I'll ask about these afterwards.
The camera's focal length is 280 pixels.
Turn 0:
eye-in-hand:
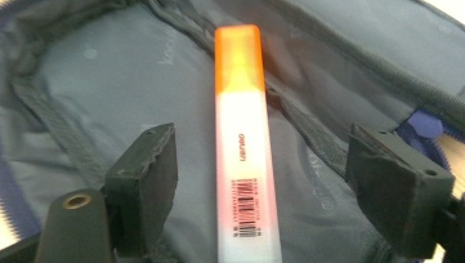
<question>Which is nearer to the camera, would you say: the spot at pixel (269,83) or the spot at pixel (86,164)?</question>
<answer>I'd say the spot at pixel (86,164).</answer>
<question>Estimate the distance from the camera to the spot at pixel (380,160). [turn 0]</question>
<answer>I'd say 7.9 centimetres.</answer>
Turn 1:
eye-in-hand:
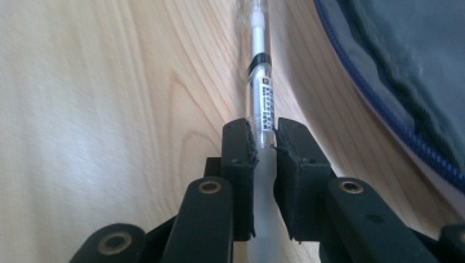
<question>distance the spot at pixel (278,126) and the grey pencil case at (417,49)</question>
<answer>Roughly 8.0 centimetres in a straight line.</answer>
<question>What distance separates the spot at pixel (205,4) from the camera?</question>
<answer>Roughly 14.6 centimetres.</answer>
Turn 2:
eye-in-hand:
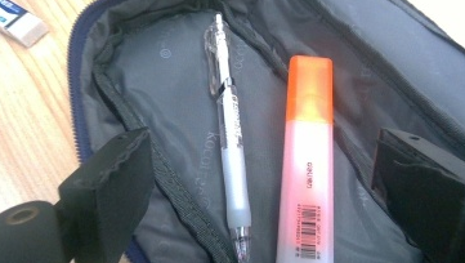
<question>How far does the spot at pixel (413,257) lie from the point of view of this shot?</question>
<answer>14.3 centimetres from the camera.</answer>
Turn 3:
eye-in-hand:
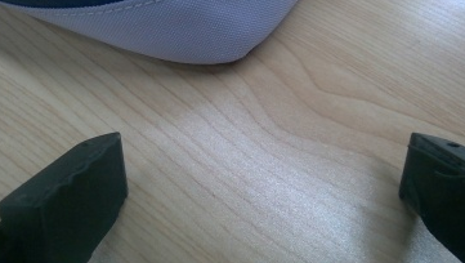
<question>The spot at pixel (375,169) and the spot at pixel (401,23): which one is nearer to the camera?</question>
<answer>The spot at pixel (375,169) is the nearer one.</answer>
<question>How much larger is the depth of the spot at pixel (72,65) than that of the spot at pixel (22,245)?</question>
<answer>About 7.1 centimetres further away.</answer>
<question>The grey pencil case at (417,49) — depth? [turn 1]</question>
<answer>The grey pencil case at (417,49) sits about 12.3 centimetres away.</answer>
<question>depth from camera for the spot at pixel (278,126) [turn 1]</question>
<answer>I'd estimate 9.7 centimetres.</answer>
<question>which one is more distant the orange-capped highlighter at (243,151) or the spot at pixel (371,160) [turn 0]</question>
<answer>I think the orange-capped highlighter at (243,151).</answer>
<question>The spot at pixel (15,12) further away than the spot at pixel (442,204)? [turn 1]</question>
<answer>yes</answer>
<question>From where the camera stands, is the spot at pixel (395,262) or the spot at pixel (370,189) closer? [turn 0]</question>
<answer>The spot at pixel (370,189).</answer>
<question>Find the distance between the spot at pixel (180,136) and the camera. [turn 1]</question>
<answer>12.7 centimetres, roughly.</answer>
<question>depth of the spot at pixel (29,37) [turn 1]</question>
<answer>The spot at pixel (29,37) sits about 14.5 centimetres away.</answer>
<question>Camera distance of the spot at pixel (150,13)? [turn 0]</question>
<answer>Depth: 18.1 centimetres.</answer>
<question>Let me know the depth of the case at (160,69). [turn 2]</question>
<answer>16.8 centimetres or so.</answer>
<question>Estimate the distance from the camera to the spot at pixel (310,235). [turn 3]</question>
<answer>Somewhere near 9.0 centimetres.</answer>
